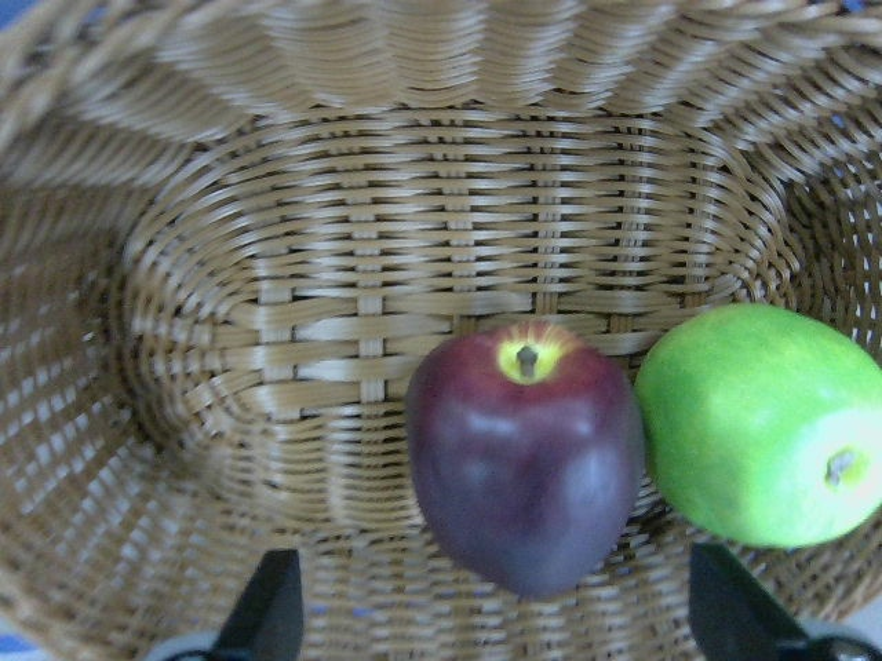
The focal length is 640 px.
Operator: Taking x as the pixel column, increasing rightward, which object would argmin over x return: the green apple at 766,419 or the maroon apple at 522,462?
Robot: the maroon apple
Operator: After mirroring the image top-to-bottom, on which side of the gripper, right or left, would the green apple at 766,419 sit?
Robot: right
